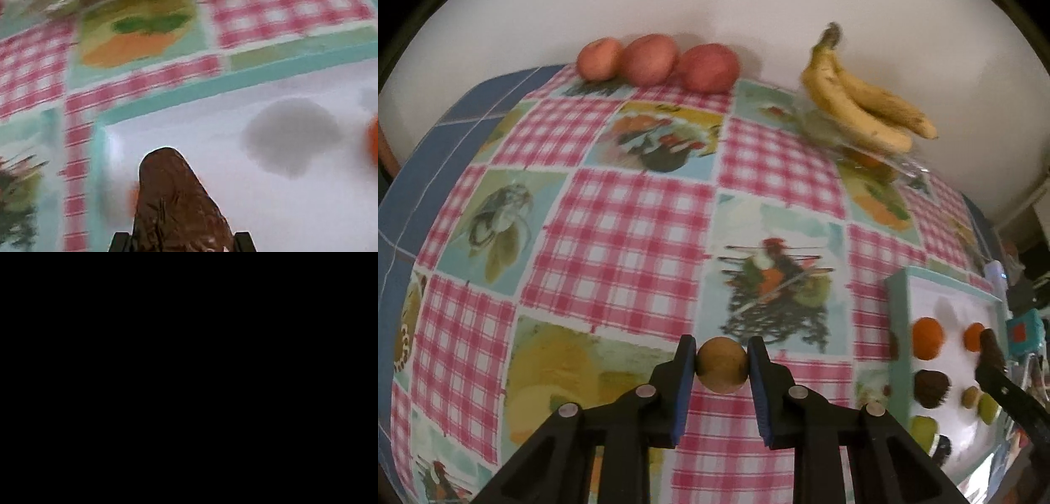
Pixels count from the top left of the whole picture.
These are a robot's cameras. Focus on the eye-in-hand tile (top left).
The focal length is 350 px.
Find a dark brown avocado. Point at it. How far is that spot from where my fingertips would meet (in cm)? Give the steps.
Where the fingertips would meet: at (180, 248), depth ≈ 12.9 cm
Dark brown avocado: at (177, 229), depth ≈ 10.4 cm
Forward = object depth − fingertip depth = 10.4 − 12.9 = -2.5 cm
Right of the fingertips ≈ -0.1 cm
Down from the fingertips ≈ -1.3 cm
Distance = √(forward² + right² + down²) = √((-2.5)² + (-0.1)² + (-1.3)²) = 2.8 cm
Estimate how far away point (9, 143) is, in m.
0.263
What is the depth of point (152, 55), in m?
0.253
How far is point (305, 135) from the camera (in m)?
0.196
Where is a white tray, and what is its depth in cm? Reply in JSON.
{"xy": [294, 81], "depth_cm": 20.1}
